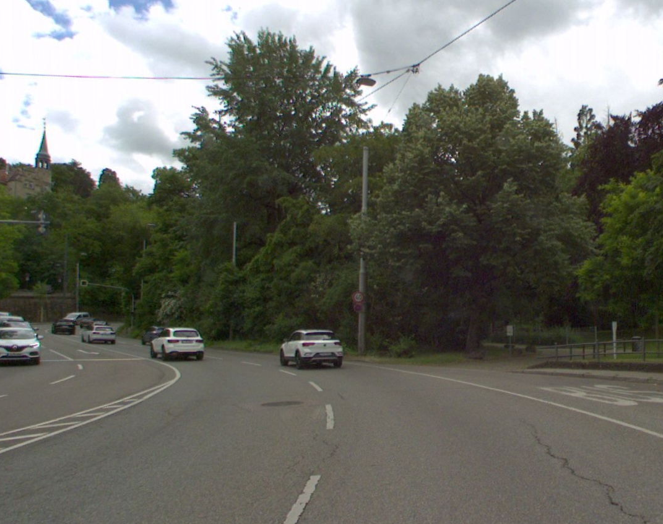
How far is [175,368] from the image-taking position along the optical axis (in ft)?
88.0

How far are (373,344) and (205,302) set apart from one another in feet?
75.1

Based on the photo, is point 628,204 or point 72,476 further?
point 628,204

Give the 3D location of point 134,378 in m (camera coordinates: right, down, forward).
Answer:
(-6.32, 3.97, 22.09)

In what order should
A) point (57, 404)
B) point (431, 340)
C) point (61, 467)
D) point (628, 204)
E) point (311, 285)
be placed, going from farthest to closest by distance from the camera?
point (311, 285), point (431, 340), point (628, 204), point (57, 404), point (61, 467)

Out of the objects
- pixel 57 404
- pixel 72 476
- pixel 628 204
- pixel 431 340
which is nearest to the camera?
pixel 72 476

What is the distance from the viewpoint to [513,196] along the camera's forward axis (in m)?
29.5

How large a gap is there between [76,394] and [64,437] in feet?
24.8

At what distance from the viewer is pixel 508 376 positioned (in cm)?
1706

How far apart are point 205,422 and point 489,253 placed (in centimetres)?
2165

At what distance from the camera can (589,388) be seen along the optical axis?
1306cm

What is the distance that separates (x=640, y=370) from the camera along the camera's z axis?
51.9 feet

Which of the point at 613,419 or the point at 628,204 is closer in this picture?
the point at 613,419

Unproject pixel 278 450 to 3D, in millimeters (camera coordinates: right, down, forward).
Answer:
(-612, 2372, 7828)

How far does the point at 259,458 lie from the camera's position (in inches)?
289

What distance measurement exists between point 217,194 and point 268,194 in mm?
4487

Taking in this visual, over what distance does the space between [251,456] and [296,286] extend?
111 ft

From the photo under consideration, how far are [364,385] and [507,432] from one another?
28.3 ft

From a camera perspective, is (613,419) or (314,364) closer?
(613,419)

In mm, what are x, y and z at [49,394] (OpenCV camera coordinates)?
(-7146, 3526, 17804)

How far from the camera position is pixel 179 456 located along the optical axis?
789cm

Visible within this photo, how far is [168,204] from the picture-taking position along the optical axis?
246ft

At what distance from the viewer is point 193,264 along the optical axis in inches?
2420
